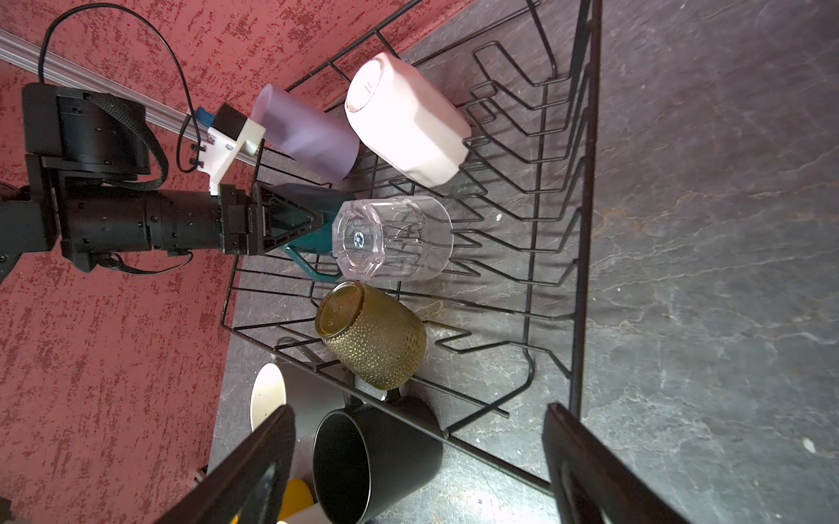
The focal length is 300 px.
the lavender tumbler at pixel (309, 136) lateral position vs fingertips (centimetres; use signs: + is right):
-13.6
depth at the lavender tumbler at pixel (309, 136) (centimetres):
39.6
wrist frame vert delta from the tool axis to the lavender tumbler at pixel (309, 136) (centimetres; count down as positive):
-4.2
